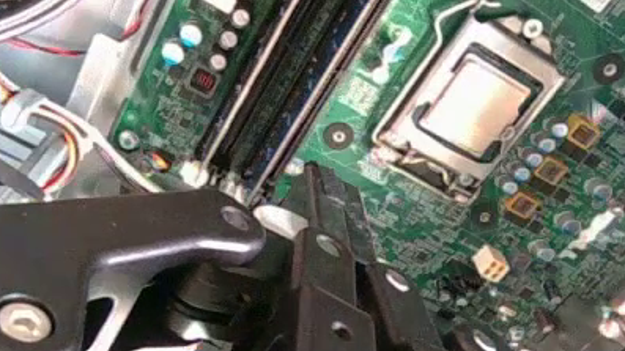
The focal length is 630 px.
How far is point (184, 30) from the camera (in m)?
0.20
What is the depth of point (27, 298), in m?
0.08
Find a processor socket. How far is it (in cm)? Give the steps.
Location: (484, 84)
Opposite edges: (425, 184), (518, 18)
Size in pixels = sqrt((518 - 425)^2 + (184 - 18)^2) = 190 px
Physical size: about 6.5 cm
Depth = focal length * physical size / size in pixels = 630 * 6.5 / 190 = 21.6 cm
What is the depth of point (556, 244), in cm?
25.4
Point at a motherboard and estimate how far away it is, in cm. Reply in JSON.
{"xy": [542, 92], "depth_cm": 21.6}
